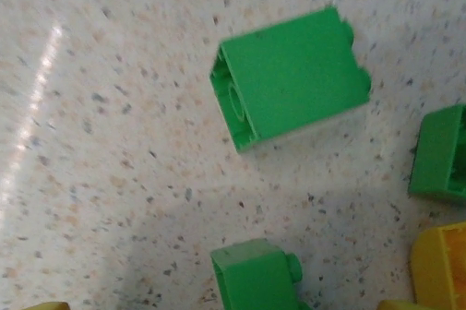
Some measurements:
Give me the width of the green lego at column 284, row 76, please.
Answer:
Roughly 31 millimeters
